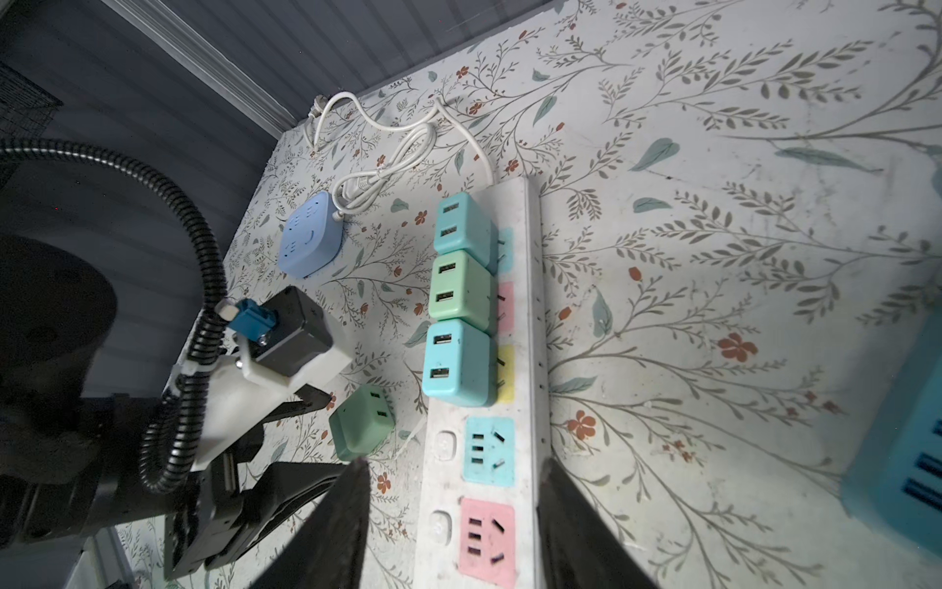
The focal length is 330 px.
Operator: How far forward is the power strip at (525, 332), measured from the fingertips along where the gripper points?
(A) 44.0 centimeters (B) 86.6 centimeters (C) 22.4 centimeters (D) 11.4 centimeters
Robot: D
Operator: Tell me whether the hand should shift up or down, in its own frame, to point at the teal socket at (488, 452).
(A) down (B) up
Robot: A
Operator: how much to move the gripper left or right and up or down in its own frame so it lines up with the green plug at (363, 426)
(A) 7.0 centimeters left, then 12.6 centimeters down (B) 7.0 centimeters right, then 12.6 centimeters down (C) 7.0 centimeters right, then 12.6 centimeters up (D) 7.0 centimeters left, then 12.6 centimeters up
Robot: A
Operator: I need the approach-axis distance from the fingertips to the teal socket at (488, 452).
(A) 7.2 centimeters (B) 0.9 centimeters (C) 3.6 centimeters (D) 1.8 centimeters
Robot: A
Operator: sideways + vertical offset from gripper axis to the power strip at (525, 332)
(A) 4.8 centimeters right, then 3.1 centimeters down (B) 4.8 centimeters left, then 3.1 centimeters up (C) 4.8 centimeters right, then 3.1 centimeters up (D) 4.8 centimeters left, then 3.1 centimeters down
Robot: A
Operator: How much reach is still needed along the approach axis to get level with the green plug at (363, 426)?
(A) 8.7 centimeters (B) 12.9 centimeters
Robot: B
